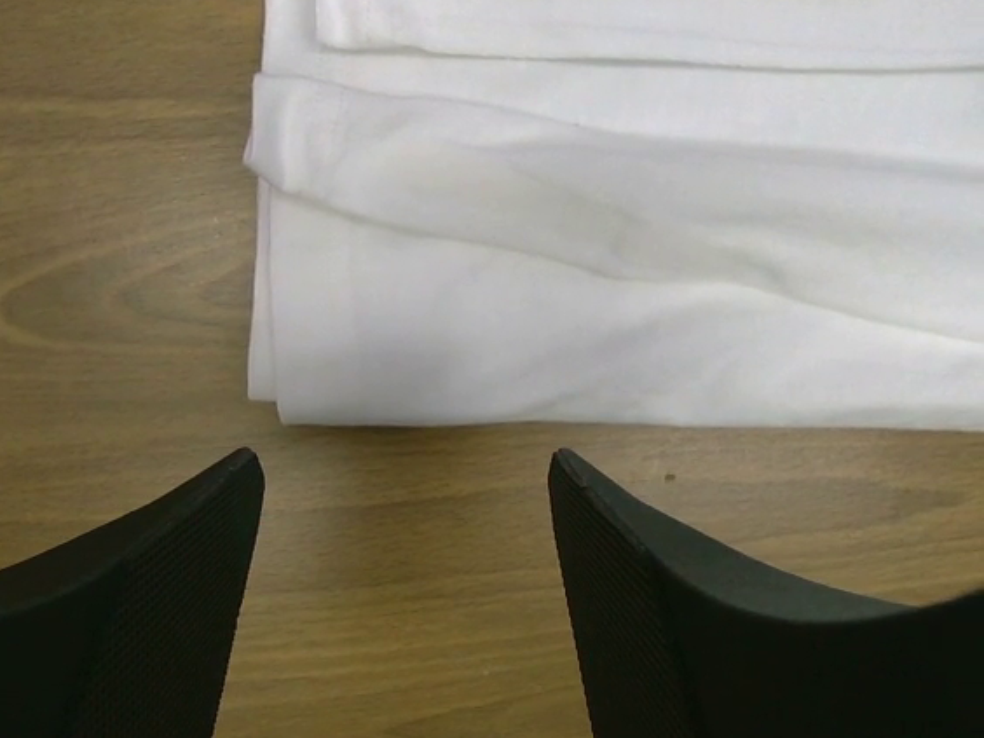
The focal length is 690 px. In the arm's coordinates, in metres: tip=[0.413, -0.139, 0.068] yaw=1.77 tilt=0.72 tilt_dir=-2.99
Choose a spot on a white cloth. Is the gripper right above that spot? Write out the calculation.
White cloth: pixel (737, 9)
Spot straight below the gripper: (401, 418)
Gap right in the image ≈ 0.090 m
Gap up in the image ≈ 0.110 m
Image right, in the arm's axes = (cos(yaw), sin(yaw)) = (cos(1.77), sin(1.77)) = (-0.198, 0.980)
Image up, in the arm's axes = (-sin(yaw), cos(yaw)) = (-0.980, -0.198)
Move = gap right × image right + gap up × image up = 0.090 × (-0.198, 0.980) + 0.110 × (-0.980, -0.198) = (-0.126, 0.066) m
Target = tip + move = (0.413, -0.139) + (-0.126, 0.066) = (0.287, -0.073) m
Length of the move = √((-0.126)² + 0.066²) = 0.142 m
Lined up (within 0.02 m)? 0.142 ≥ 0.02, so no
